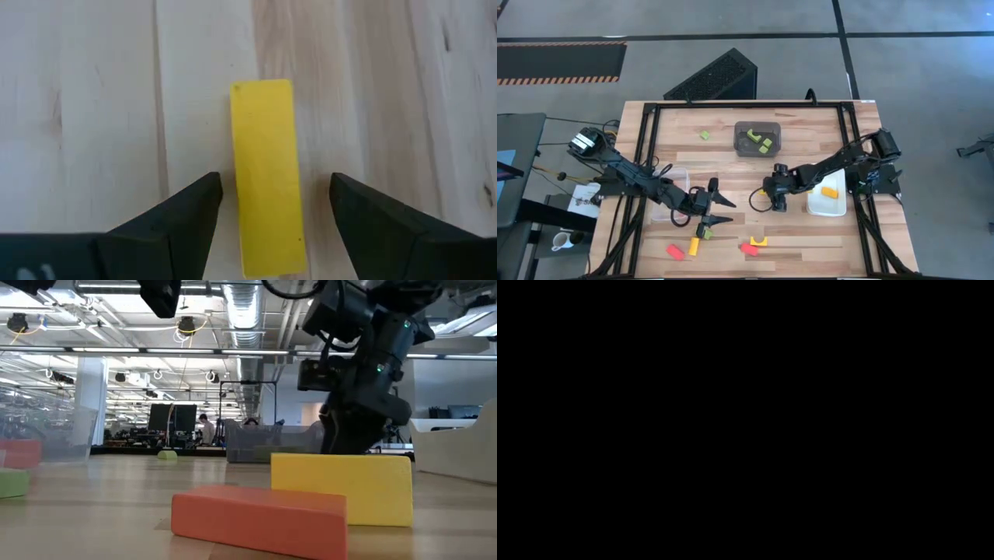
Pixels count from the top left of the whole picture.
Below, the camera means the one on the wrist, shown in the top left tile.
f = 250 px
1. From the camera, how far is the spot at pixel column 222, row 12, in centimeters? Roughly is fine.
11 cm
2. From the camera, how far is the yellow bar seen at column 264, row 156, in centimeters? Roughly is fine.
9 cm
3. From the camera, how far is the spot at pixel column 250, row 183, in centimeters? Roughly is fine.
9 cm
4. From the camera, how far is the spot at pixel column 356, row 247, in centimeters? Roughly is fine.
8 cm
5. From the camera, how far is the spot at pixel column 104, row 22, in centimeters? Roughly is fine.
11 cm
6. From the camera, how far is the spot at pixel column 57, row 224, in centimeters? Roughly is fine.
10 cm
